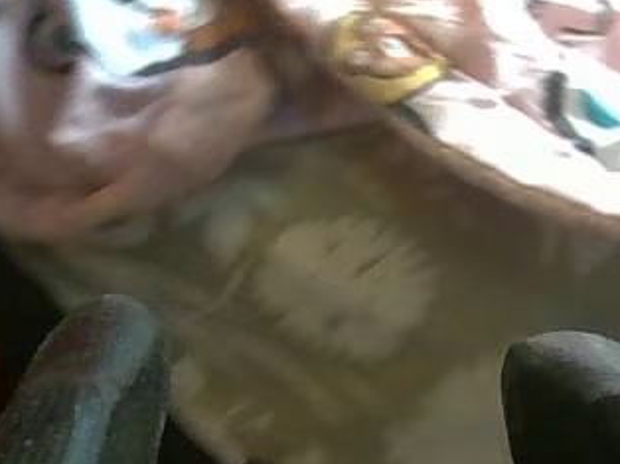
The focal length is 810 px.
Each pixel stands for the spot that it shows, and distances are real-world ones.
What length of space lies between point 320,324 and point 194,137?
0.135 m

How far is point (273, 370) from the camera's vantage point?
519mm

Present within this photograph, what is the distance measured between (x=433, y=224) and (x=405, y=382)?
0.095 meters

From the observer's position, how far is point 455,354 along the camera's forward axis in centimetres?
45.0

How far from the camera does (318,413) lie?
1.688 feet

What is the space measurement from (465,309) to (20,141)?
29.8cm

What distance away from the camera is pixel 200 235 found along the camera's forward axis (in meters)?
0.502

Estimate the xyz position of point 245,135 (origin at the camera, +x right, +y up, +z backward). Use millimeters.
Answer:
(-39, 58, -487)

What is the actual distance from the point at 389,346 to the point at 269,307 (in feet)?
0.266

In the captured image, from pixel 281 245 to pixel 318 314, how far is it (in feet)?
0.156

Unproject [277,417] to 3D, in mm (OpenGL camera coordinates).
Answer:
(-23, -128, -539)

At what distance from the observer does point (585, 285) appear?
42.7 centimetres

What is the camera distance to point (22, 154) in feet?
1.675

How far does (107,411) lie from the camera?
6.8 centimetres

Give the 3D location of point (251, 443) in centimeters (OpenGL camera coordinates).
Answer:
(-4.2, -15.4, -56.5)

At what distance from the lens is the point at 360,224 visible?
0.476m

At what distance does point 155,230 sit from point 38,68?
133 mm

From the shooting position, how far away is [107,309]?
0.315 feet
